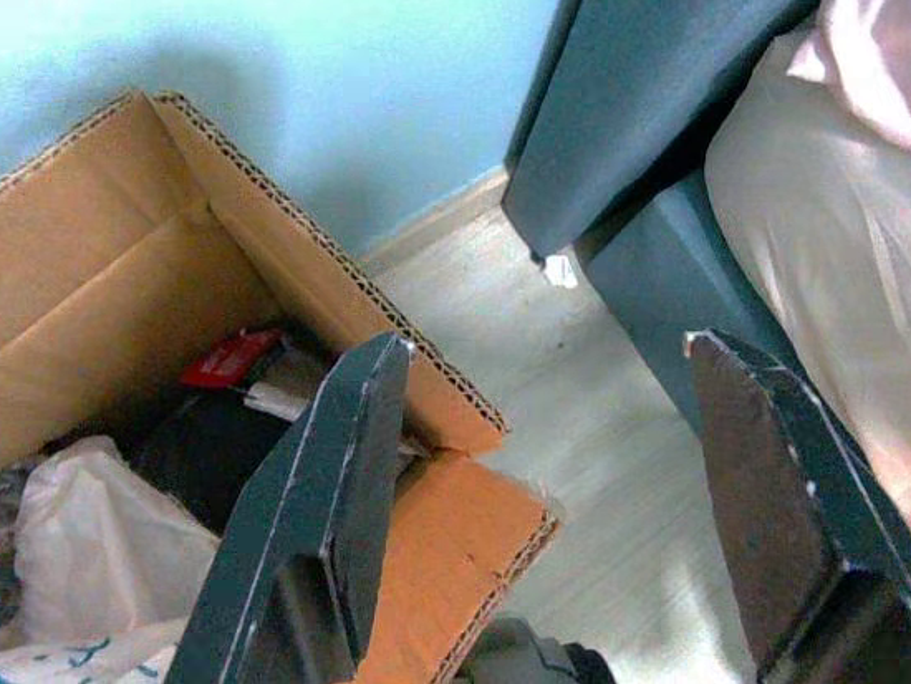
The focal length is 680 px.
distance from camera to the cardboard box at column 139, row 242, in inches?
13.9 inches.
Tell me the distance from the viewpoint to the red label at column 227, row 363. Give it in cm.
53.7 centimetres.
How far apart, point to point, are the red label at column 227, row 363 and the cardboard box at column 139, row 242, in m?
0.205 metres.
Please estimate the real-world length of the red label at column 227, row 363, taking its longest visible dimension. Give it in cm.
8.1 centimetres.
